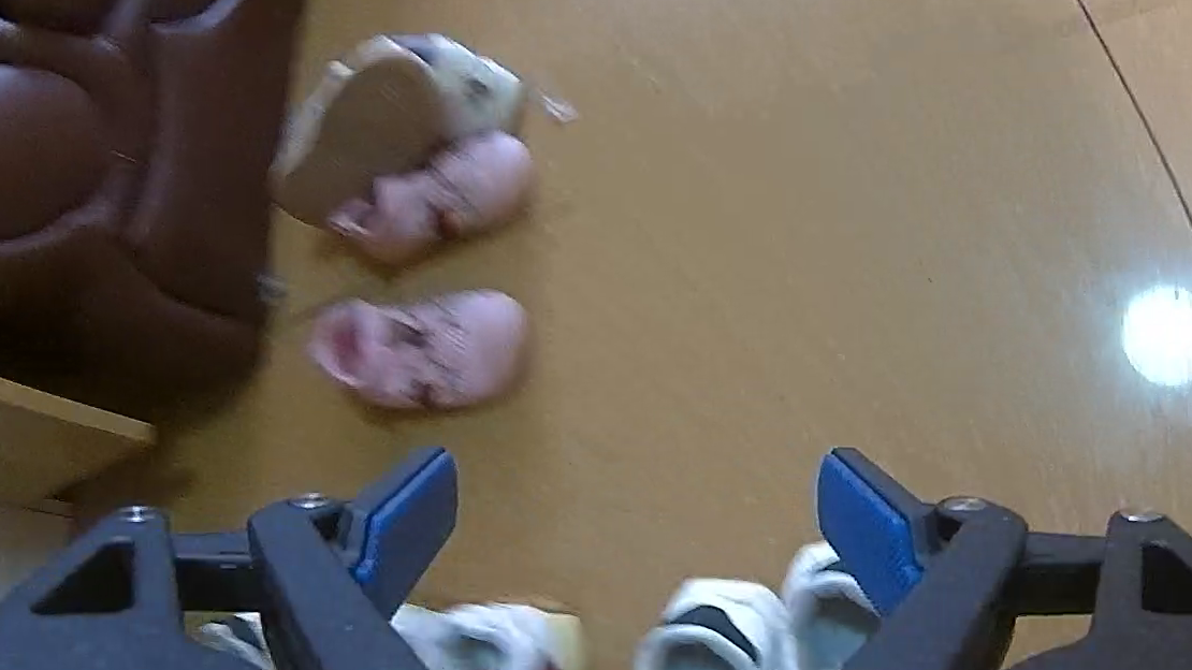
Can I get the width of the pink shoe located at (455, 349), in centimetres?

roughly 6.4 cm

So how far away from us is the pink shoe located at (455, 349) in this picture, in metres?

It's roughly 0.457 m from the lens.

